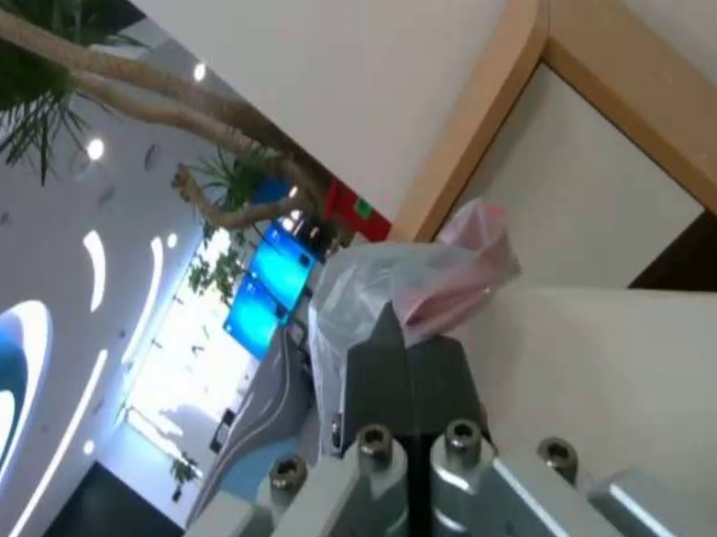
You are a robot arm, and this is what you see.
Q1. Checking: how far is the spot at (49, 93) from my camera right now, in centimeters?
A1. 151.7

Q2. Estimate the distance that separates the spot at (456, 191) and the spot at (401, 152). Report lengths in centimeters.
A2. 39.3

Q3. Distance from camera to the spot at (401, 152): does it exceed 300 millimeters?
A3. Yes.

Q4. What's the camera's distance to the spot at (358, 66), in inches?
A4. 27.6

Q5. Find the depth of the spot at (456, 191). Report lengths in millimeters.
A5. 363

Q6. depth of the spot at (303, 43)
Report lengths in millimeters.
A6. 712

